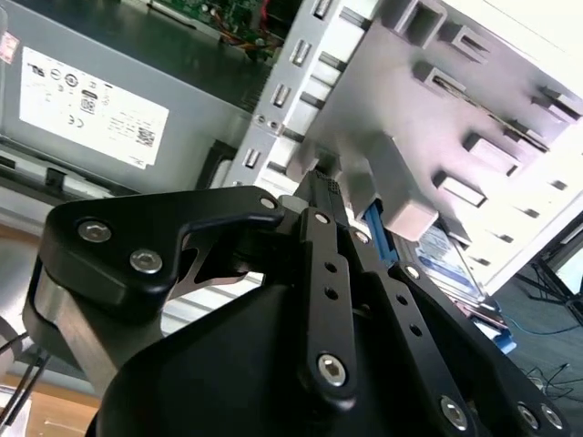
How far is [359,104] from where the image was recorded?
342 mm

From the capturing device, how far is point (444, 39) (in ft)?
0.986

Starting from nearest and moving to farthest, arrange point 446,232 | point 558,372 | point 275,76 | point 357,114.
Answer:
point 275,76
point 357,114
point 446,232
point 558,372

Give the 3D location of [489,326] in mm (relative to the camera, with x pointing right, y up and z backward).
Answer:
(155, -86, -278)

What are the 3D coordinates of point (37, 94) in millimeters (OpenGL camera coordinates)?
(-139, 67, -196)

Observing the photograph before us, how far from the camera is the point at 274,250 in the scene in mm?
112

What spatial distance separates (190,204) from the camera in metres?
0.098

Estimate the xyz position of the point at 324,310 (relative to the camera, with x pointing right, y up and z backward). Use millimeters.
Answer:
(7, -20, -78)

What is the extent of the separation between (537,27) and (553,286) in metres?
1.149

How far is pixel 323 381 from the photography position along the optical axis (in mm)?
62

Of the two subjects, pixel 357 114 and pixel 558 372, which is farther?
pixel 558 372

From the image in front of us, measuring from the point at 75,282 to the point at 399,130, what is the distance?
0.333 metres

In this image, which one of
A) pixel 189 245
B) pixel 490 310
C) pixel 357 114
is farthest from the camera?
pixel 357 114

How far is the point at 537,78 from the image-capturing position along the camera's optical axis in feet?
1.057

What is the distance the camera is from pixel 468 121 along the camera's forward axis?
13.57 inches

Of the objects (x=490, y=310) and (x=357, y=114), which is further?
(x=357, y=114)

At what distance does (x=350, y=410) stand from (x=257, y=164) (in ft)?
0.491

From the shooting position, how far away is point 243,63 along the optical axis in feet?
0.948

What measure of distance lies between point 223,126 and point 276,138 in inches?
1.34

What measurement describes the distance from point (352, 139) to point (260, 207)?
270mm

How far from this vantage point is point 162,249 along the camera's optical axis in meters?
0.079

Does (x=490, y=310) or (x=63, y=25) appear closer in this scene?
(x=63, y=25)

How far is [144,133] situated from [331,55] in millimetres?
197
